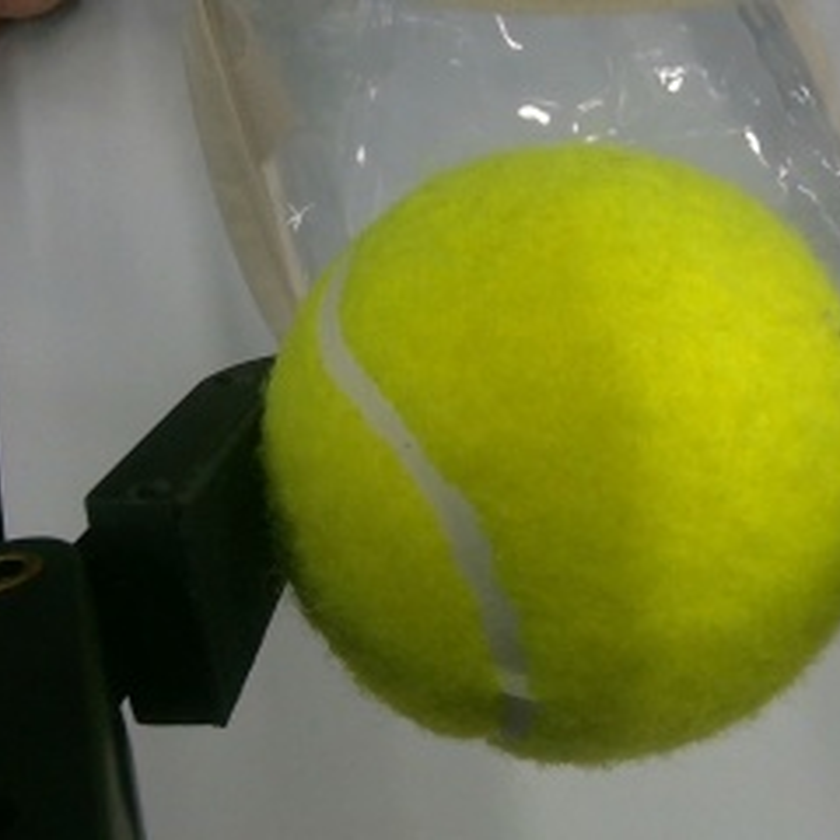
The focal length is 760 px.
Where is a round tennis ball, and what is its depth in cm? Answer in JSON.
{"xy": [572, 435], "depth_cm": 6.7}
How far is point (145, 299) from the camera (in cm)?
31.8
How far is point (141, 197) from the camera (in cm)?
32.9
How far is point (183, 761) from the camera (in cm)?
27.6
